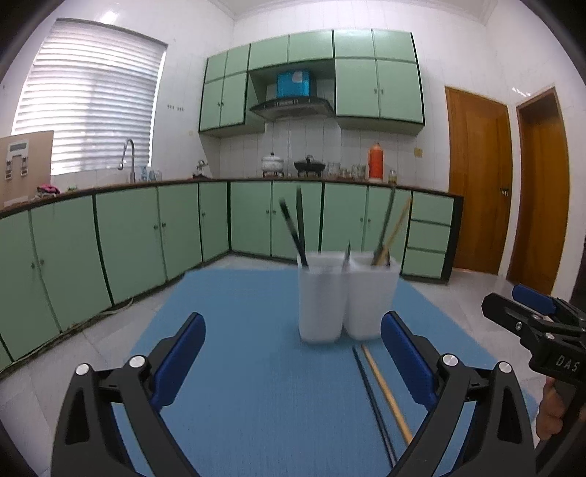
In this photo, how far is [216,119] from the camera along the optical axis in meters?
2.028

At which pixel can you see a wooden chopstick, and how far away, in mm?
(385,389), 218 mm

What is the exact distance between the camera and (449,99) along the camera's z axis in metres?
1.536

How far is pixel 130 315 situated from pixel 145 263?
14.40 inches

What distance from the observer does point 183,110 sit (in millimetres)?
1849

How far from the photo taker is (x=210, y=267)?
6.274ft

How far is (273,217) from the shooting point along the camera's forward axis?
200.7 centimetres

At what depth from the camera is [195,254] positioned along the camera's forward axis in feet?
5.777

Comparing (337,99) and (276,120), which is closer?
(337,99)

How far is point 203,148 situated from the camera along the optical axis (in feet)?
7.494

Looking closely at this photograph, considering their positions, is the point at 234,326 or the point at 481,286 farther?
the point at 481,286

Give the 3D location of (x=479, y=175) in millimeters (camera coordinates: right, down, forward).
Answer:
(1956, -783, 1660)

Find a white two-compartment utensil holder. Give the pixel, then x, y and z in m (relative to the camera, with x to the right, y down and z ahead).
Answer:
(353, 294), at (0.084, 0.062, 0.304)

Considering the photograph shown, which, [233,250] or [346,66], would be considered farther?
[233,250]

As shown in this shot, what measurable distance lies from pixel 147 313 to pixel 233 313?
1.123 metres

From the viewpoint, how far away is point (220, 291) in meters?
0.461

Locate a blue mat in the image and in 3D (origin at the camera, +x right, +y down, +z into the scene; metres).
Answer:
(238, 330), at (-0.088, 0.130, 0.338)

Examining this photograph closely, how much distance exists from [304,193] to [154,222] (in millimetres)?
1199

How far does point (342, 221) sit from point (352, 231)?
117 mm

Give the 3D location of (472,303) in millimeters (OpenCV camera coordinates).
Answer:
(1388, 420, 1297)
